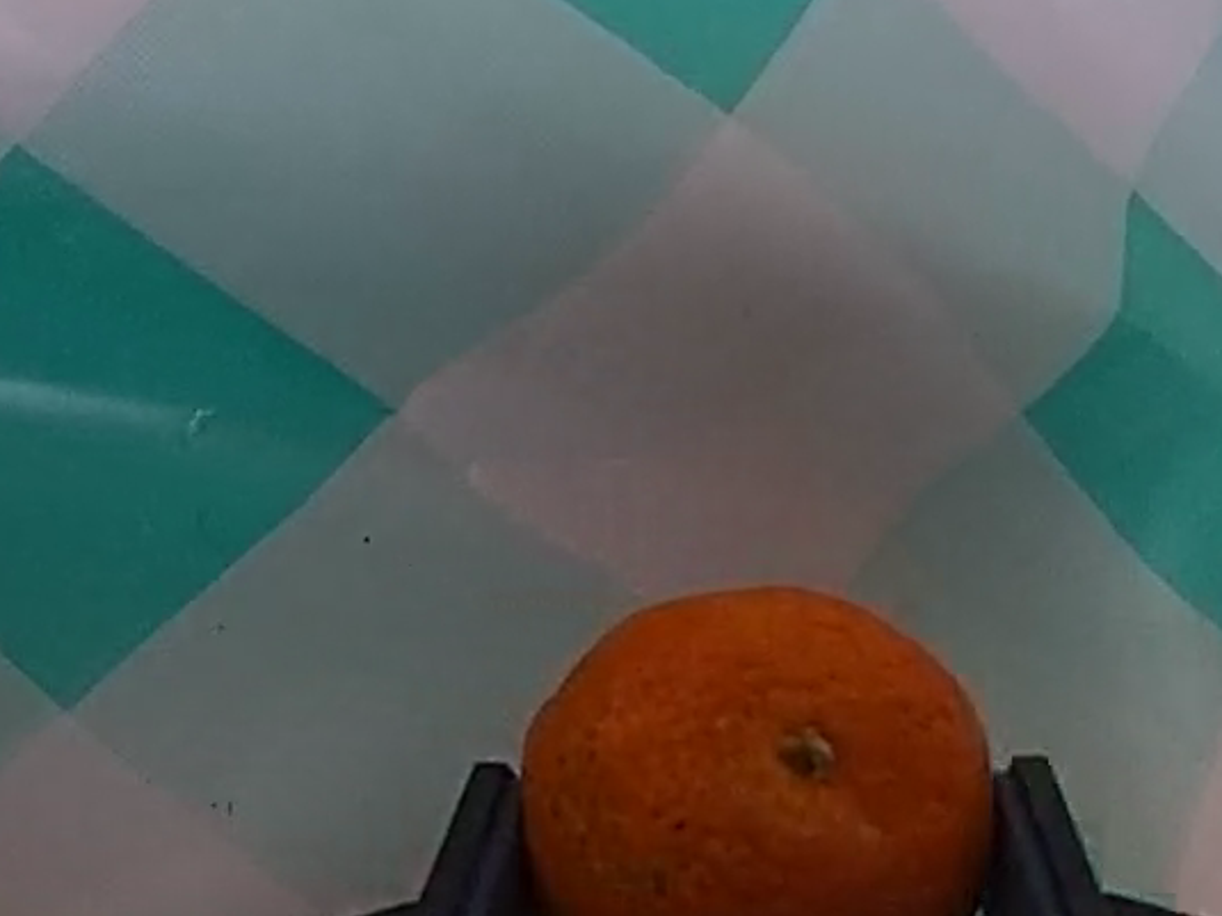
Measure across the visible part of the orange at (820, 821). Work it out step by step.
Actual size ~ 3.7 cm
Edges: (524, 821), (990, 821)
Size in the image = 990 - 524 = 466 px
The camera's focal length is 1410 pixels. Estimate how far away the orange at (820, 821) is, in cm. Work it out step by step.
Distance = focal length * actual size / size in the image = 1410 * 3.7 / 466 = 11.2 cm
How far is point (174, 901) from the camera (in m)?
0.123
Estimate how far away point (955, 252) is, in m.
0.176
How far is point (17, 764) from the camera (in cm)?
12.5
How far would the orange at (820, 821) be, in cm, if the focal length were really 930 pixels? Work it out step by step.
Distance = focal length * actual size / size in the image = 930 * 3.7 / 466 = 7.4 cm
